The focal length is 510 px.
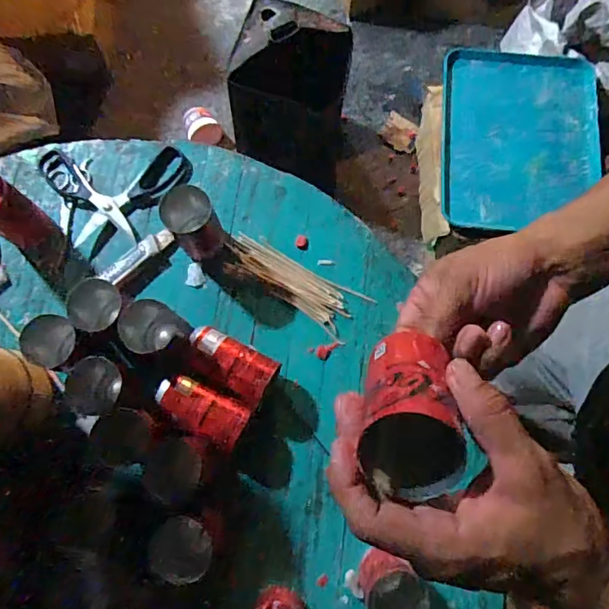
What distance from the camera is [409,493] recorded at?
0.26 meters

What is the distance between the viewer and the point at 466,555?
9.38 inches

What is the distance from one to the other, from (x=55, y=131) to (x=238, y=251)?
995mm

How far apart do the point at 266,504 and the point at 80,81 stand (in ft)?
4.16

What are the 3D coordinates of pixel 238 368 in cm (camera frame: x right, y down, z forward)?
(-6.6, 6.5, 51.9)

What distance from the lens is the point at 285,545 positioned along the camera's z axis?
52.6 centimetres

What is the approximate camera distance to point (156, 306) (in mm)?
580

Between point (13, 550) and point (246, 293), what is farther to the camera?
point (246, 293)

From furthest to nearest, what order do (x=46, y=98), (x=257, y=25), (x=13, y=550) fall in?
1. (x=46, y=98)
2. (x=257, y=25)
3. (x=13, y=550)

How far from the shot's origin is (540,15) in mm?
1278

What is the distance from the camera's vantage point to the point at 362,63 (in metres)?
1.51

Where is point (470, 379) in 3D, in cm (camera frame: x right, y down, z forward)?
(8.7, 3.9, 26.8)

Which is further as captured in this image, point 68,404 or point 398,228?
point 398,228

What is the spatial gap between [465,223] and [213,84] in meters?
0.88

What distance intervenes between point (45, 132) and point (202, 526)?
118.2 cm

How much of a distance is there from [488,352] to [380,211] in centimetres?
116.3

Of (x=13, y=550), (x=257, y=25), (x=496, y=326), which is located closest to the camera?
(x=496, y=326)

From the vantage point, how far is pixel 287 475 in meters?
0.55

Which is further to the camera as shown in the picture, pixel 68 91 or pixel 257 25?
pixel 68 91

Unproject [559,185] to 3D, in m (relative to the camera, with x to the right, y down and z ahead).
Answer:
(0.567, -0.264, 1.140)

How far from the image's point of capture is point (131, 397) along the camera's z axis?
510 millimetres

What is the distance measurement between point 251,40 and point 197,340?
87.1 centimetres

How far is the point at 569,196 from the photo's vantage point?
1138 millimetres
